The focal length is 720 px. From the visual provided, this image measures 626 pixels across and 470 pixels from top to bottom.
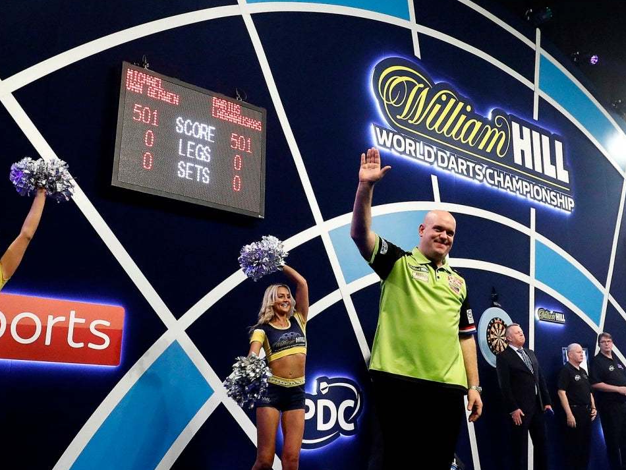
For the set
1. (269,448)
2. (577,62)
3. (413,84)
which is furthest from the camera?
(577,62)

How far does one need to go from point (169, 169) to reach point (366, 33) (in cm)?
292

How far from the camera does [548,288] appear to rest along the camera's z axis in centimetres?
876

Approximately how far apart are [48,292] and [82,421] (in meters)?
0.91

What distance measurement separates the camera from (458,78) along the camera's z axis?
8.44 metres

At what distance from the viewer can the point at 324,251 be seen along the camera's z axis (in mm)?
6754

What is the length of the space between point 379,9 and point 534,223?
11.0 ft

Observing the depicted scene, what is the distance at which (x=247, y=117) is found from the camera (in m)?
6.31

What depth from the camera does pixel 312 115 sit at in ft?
22.7

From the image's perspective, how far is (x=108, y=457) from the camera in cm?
527

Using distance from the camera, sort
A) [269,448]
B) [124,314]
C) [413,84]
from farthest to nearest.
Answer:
[413,84]
[124,314]
[269,448]

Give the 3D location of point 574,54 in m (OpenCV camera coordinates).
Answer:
(3.89, -2.68, 10.08)

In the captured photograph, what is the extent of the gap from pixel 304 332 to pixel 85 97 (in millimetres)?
2459

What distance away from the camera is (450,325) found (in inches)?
131

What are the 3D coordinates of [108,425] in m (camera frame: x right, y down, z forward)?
(-1.39, 1.31, 5.32)

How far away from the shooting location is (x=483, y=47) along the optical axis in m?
8.80

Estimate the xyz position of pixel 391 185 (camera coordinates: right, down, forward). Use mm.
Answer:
(845, -530, 7469)

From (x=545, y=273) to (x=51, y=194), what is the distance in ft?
20.4

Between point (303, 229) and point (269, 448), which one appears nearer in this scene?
point (269, 448)

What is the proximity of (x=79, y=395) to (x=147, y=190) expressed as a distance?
1523mm

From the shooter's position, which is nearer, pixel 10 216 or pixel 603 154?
pixel 10 216

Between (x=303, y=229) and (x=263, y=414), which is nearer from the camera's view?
(x=263, y=414)

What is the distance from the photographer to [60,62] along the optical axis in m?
5.51
